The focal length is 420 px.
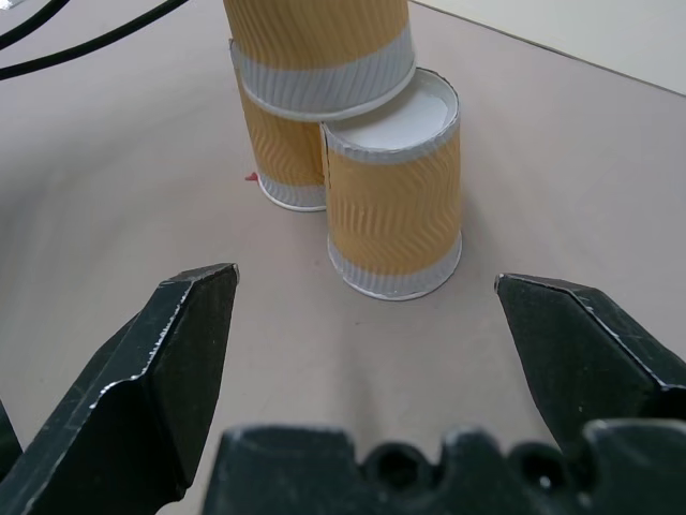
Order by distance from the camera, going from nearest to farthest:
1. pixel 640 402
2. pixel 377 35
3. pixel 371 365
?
1. pixel 640 402
2. pixel 377 35
3. pixel 371 365

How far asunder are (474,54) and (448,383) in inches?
10.01

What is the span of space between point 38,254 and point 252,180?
136 mm

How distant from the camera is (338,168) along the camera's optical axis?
0.164 metres

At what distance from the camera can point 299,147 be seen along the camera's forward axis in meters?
0.215

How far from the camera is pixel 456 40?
1.088 feet

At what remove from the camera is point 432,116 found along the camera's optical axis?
159 mm

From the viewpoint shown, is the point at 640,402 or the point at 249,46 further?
the point at 249,46

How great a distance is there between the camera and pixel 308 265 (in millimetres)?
228

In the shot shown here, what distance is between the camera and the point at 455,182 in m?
0.177

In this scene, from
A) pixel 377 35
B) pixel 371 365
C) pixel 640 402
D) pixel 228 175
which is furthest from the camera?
pixel 228 175

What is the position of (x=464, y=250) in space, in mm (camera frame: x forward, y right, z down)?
(221, 66, -4)

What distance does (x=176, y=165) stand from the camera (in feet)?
0.937

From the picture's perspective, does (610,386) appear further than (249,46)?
No

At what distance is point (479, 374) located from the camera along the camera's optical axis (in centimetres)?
18.3

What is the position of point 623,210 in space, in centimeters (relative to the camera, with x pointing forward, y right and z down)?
(21.9, 14.9, -2.4)

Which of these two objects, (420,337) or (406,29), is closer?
(406,29)

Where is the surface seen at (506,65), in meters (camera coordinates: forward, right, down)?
(0.304, 0.122, -0.139)

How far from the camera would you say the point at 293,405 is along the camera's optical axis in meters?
0.186

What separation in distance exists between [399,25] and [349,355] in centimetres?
13.8

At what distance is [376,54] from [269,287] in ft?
0.407

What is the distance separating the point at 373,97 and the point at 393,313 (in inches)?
3.95

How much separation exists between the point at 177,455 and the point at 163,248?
199mm
